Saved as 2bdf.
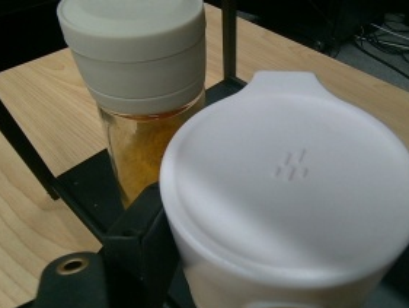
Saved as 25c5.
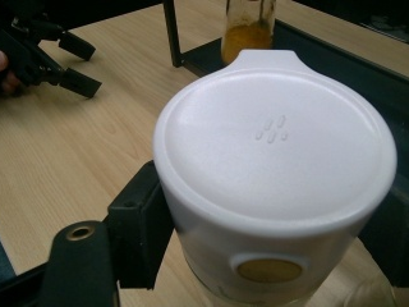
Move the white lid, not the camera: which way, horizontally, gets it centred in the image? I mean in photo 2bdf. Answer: Left.
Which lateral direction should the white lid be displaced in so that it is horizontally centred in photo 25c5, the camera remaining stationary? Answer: Left.
